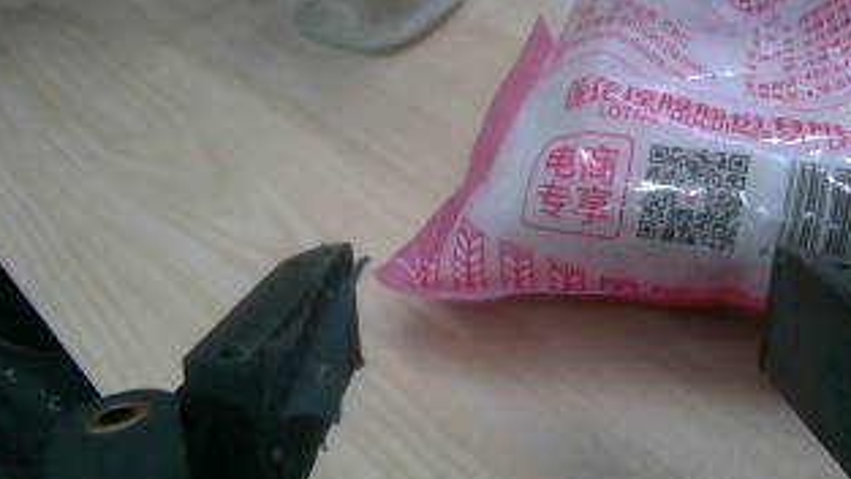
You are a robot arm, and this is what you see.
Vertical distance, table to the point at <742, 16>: 4 centimetres
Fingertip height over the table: 5 centimetres
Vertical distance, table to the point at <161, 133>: 0 centimetres
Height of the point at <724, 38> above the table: 4 centimetres
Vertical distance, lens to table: 14 centimetres
